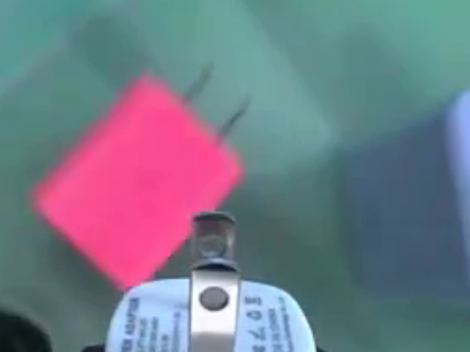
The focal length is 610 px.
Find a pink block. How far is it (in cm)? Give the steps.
Position in the image: (139, 180)
Edge pixels: (77, 248), (198, 118)
Apparent size = √((198 − 77)² + (248 − 118)²) = 178 px
Real size ≈ 3.8 cm
Distance from the camera = focal length × real size / apparent size = 610 × 3.8 / 178 = 13.0 cm
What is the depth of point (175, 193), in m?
0.130
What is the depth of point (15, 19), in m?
0.161
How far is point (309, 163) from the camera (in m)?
0.170
